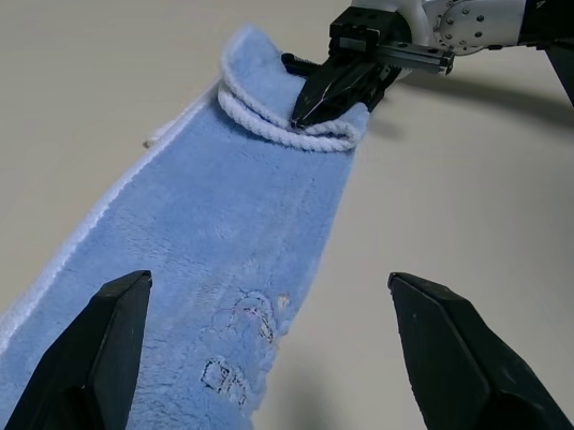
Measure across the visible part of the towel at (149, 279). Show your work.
Actual size ≈ 11.1 cm
Opposite edges: (81, 222), (265, 377)
Apparent size = √((265 − 81)² + (377 − 222)²) = 241 px
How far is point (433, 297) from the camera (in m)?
0.097
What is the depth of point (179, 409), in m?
0.150
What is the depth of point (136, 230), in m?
0.202
